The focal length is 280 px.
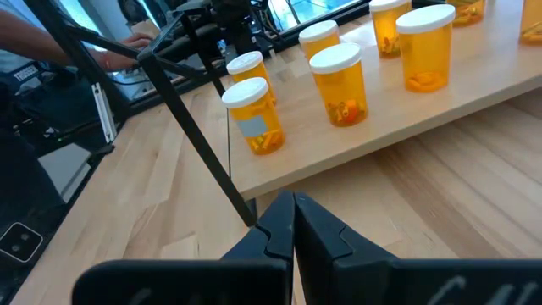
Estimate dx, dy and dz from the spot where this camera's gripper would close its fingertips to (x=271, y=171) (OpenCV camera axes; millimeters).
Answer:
(-8, -2, 153)

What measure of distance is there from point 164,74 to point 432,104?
0.230 m

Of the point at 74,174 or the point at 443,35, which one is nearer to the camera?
the point at 443,35

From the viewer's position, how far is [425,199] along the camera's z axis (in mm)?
230

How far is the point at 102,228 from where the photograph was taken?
37.4cm

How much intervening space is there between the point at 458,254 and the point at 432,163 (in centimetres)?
9.3

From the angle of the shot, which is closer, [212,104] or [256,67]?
[256,67]

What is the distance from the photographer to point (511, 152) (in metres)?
0.234

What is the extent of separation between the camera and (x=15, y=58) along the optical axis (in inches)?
29.47

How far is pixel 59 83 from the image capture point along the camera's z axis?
2.654 feet

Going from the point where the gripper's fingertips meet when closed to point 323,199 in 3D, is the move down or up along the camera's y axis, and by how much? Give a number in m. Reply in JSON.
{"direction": "down", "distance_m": 0.026}

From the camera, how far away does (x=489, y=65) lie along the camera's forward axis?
265mm

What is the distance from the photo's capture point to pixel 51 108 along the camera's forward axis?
2.518 feet

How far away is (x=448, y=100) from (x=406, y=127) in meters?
0.050

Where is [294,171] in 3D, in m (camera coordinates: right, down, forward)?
(0.023, 0.016, 0.251)

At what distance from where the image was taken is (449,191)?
22.8cm

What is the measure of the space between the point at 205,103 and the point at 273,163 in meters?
0.380

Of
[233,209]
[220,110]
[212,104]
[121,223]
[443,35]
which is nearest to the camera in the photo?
[443,35]

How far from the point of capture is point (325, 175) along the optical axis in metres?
0.294

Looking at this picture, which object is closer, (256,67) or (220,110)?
(256,67)

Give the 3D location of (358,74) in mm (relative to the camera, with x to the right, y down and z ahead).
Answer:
(80, -70, 245)

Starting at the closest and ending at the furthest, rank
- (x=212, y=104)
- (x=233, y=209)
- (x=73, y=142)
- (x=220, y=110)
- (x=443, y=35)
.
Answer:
(x=443, y=35) → (x=233, y=209) → (x=220, y=110) → (x=212, y=104) → (x=73, y=142)

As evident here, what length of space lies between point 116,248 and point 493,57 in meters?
0.462

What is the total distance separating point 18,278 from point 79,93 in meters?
0.653

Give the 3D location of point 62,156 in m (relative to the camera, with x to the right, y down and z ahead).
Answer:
(-0.514, 0.006, 0.680)

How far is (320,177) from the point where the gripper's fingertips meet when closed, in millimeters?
191

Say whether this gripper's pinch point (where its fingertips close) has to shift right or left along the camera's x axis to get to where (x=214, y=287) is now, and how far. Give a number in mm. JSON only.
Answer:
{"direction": "left", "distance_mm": 18}
